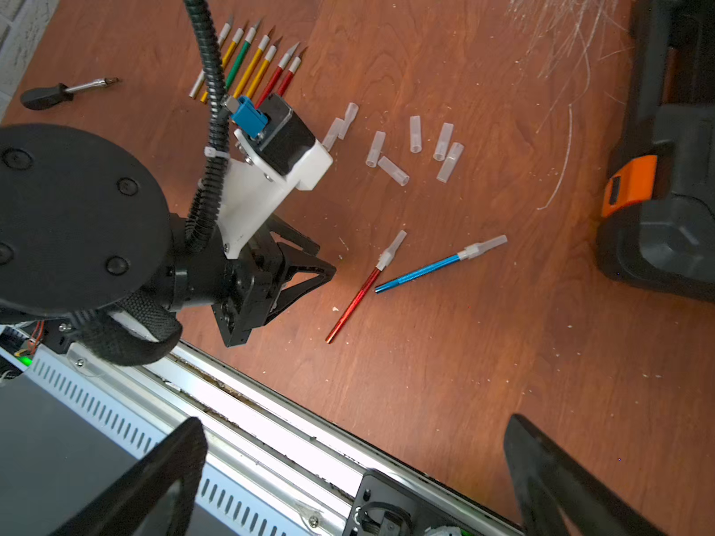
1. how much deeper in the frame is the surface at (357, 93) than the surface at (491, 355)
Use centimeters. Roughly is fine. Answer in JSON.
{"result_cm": 7}
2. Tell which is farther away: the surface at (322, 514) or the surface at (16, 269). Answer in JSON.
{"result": "surface at (322, 514)"}
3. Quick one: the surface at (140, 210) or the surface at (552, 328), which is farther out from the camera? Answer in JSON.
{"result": "surface at (552, 328)"}
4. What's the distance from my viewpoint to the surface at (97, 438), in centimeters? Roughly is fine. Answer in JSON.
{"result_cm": 37}
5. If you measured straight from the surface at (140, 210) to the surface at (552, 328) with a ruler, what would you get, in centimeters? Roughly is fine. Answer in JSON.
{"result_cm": 33}
